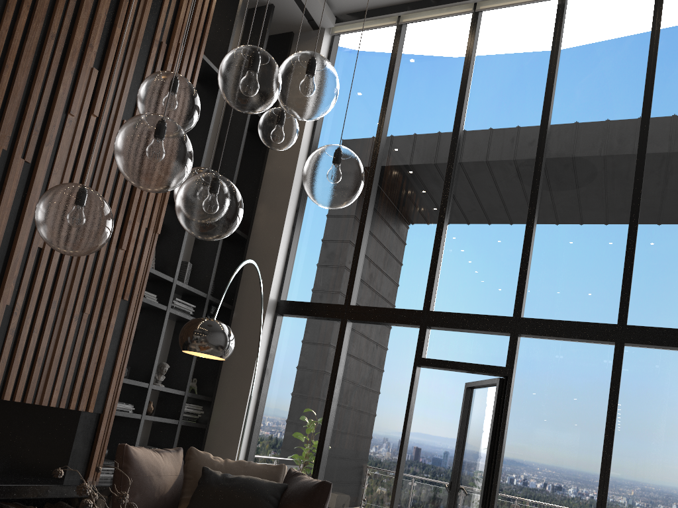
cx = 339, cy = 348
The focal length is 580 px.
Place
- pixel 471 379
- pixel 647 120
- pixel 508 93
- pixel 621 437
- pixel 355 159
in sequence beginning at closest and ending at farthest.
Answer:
pixel 355 159, pixel 621 437, pixel 647 120, pixel 508 93, pixel 471 379

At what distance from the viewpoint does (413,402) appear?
5.54 m

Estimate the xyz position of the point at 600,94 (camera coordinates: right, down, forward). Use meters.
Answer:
(2.46, -2.39, 5.44)

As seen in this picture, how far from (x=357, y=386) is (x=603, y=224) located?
8.93 feet

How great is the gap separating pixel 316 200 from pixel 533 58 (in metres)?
4.79

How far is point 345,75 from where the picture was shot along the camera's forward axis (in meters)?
6.78

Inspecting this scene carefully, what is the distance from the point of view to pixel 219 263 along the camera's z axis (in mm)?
6578

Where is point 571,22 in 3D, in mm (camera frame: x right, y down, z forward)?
(2295, -3212, 5714)

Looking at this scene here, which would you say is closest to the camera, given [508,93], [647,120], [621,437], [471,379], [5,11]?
[5,11]

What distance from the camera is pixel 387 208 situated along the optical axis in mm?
6158

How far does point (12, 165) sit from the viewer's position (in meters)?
3.84

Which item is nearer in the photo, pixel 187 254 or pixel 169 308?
pixel 169 308

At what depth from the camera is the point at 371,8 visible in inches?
258

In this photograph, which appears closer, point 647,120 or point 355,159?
point 355,159

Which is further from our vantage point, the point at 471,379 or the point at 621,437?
the point at 471,379

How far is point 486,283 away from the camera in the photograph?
552 centimetres

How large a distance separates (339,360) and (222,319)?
4.75 feet

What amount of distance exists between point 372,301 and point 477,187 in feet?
5.06

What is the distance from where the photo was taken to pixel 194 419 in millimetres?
6122

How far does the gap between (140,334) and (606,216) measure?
14.6 ft

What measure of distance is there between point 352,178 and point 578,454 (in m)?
3.70

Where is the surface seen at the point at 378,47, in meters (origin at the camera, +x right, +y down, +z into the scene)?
(0.45, -3.45, 6.66)

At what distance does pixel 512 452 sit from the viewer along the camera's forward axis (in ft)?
16.7
